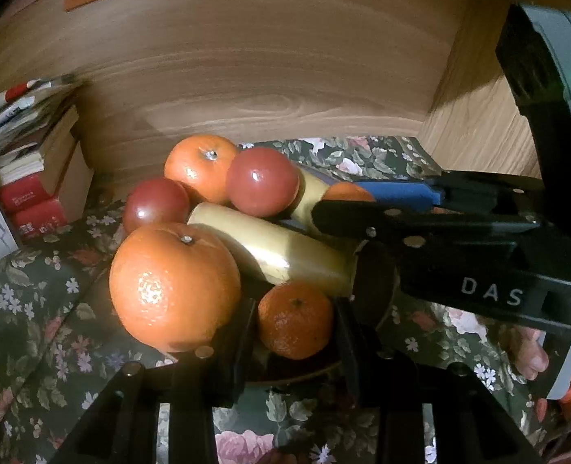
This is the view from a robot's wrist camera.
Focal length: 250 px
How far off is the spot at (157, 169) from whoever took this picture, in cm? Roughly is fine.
26 cm
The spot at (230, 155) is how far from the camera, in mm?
174 mm
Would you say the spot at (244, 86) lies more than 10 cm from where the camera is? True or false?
true
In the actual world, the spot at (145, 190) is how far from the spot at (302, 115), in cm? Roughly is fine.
23 cm
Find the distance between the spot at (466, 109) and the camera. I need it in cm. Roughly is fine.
28 cm
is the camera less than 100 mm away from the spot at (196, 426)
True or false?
true
